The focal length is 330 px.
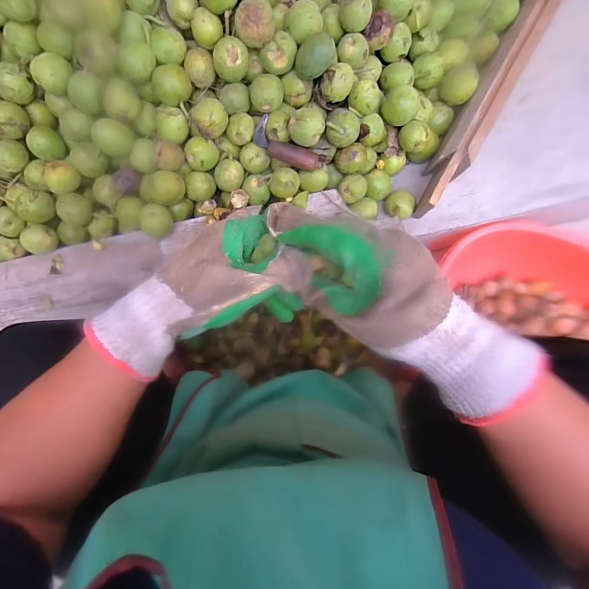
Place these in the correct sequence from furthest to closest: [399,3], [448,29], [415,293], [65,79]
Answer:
[448,29]
[399,3]
[65,79]
[415,293]

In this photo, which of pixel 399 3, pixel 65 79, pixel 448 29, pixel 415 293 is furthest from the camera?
pixel 448 29

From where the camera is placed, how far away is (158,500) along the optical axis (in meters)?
0.18

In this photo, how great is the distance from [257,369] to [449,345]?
1.542ft

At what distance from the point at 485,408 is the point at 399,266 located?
0.11m

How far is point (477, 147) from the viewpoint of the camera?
466mm

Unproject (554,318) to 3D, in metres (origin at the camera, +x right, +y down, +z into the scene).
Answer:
(0.454, 0.040, 0.613)

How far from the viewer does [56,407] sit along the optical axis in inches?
8.56

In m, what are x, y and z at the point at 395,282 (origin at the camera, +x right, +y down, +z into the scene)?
(0.063, -0.008, 0.215)

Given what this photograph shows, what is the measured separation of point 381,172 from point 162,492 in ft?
1.59

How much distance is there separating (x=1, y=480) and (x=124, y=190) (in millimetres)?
356

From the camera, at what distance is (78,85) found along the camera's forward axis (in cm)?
39.8

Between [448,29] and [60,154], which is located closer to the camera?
[60,154]

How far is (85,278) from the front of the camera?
467 millimetres

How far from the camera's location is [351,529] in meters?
0.17

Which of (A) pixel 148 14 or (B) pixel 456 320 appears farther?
(A) pixel 148 14

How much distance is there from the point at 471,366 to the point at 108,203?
491 mm

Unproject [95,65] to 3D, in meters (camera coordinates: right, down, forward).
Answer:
(-0.248, -0.286, 0.392)

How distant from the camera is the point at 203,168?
45.3 cm

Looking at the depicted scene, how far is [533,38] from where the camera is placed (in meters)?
0.48

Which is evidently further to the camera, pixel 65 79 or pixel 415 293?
pixel 65 79

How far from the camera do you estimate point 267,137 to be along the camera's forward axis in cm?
45.4

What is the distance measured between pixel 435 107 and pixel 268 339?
1.582 feet
